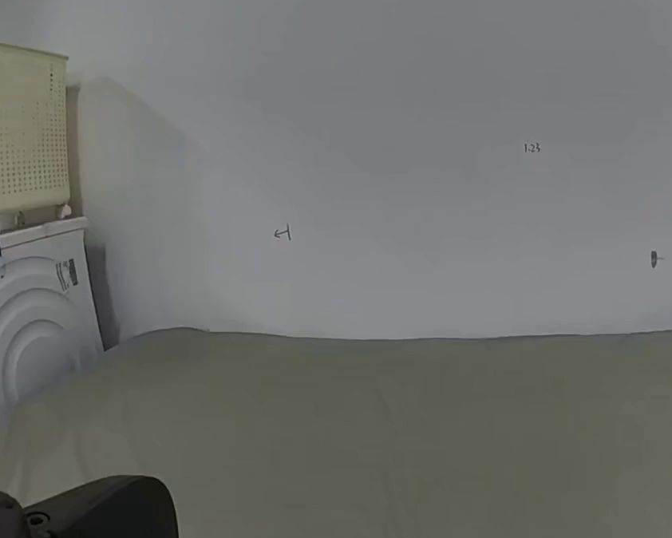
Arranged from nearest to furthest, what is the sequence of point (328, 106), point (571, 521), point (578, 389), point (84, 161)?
point (571, 521) < point (578, 389) < point (328, 106) < point (84, 161)

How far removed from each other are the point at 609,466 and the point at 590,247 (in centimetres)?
66.9

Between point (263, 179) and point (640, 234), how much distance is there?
3.254 feet

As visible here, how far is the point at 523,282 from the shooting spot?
3.486 feet

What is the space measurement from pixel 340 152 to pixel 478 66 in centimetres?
40.2

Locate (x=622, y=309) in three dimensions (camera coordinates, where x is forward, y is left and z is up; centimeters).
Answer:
(101.1, -73.8, -10.6)

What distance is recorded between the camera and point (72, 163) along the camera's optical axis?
1326 millimetres

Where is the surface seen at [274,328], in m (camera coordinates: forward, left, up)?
(1.248, 0.171, -0.162)

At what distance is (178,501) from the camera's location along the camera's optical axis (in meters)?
0.532

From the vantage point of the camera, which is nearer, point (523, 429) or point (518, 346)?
point (523, 429)

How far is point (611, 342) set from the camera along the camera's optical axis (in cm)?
90.7

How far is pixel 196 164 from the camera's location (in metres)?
1.218

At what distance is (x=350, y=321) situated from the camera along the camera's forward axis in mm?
1191

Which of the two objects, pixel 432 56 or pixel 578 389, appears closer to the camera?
pixel 578 389

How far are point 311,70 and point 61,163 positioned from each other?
0.803 m

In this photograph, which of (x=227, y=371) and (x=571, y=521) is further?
(x=227, y=371)

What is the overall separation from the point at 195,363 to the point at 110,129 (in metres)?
0.777

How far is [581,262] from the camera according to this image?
3.339ft

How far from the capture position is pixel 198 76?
116.8 centimetres

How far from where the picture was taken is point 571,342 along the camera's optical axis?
3.074 feet

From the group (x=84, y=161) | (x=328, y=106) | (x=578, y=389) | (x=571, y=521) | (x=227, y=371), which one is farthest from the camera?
(x=84, y=161)

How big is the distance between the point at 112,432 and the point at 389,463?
48.7 centimetres

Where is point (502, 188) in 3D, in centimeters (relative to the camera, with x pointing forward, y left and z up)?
(103.4, -39.8, 19.8)
